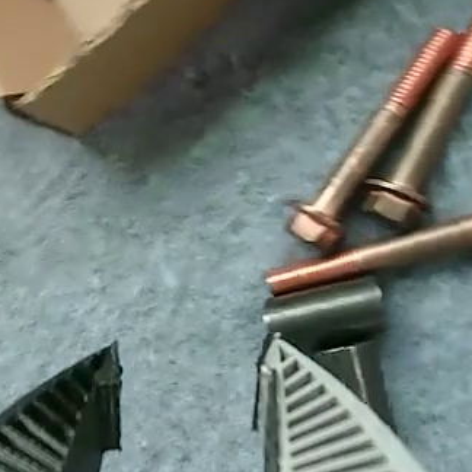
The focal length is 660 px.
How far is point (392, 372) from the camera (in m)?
0.200
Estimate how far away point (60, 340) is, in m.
0.234
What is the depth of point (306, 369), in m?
0.117
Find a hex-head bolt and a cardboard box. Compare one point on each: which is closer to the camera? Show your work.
Hex-head bolt: at (313, 225), depth ≈ 19.4 cm
Cardboard box: at (61, 21), depth ≈ 23.1 cm
Depths: 19.4 < 23.1
Closer: hex-head bolt
